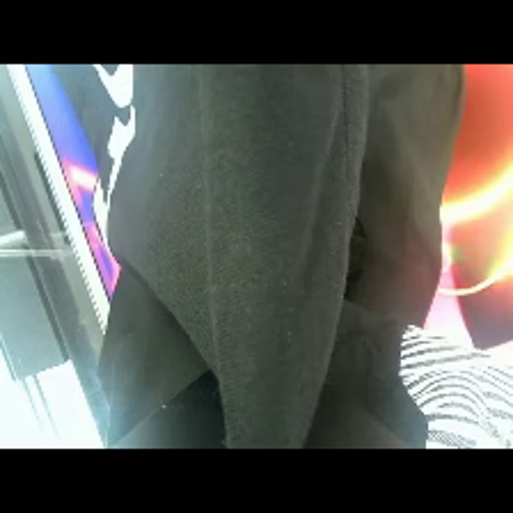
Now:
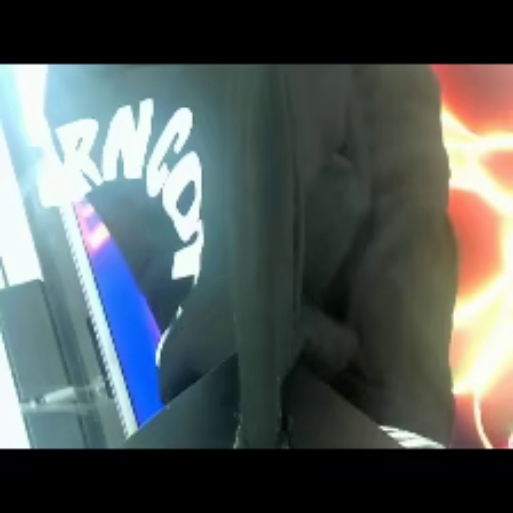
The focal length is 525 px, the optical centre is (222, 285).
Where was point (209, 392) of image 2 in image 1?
on the gripper
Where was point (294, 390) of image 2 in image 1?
on the gripper
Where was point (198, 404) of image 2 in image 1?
on the gripper
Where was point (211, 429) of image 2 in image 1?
on the gripper
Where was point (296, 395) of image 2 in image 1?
on the gripper
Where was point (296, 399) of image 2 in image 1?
on the gripper
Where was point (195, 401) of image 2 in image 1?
on the gripper
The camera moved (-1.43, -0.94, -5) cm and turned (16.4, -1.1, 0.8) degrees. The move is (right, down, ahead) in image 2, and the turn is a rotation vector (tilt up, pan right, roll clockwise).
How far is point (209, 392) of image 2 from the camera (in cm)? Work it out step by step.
Match in image 1: it moves with the camera, so can't triangulate
Estimated depth: about 12.6 cm
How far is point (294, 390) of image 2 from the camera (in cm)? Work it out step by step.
Match in image 1: it moves with the camera, so can't triangulate
Estimated depth: about 13.0 cm
